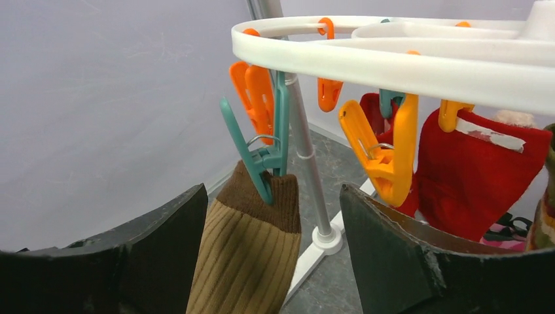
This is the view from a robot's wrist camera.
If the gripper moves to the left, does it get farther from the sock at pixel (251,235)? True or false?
False

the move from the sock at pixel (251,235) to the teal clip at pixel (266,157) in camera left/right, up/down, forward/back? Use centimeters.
Right by 0.8cm, up by 4.3cm, forward by 0.1cm

